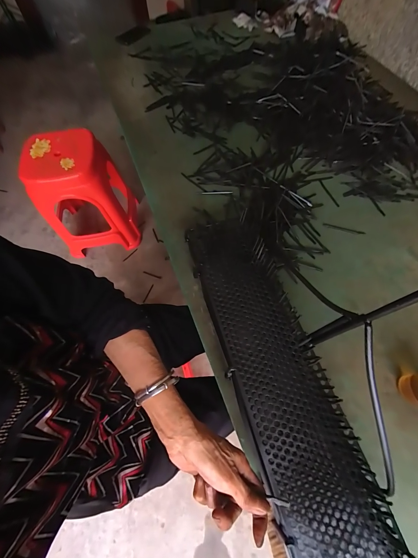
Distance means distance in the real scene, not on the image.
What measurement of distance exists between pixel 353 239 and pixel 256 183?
297 mm

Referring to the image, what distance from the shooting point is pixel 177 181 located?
69.5cm

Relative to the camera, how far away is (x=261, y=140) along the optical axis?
0.75 metres

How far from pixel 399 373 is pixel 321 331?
0.807ft

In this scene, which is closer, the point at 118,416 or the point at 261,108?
the point at 118,416

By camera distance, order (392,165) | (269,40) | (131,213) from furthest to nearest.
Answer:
(131,213), (269,40), (392,165)

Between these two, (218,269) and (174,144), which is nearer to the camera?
(218,269)

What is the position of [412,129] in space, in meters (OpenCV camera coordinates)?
(0.583, -0.426, 0.664)

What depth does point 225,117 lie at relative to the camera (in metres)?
0.81

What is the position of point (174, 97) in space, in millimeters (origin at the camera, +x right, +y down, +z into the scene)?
(-123, -635, 815)

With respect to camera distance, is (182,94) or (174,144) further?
(182,94)

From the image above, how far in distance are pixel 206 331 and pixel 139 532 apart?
88.8 cm

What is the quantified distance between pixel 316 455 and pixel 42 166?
1.26m

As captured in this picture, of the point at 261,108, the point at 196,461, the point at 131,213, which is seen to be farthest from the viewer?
the point at 131,213

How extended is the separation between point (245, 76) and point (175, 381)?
42.19 inches

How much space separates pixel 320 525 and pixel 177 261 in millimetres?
525

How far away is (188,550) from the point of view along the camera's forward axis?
0.80 metres

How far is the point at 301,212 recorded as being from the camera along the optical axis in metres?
0.61

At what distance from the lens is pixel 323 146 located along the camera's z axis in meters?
0.68

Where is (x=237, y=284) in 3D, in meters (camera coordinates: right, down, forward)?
(0.057, 0.010, 0.462)

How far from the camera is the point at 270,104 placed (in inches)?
27.97

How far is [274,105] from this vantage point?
0.70 meters

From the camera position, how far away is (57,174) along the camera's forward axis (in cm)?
92.9
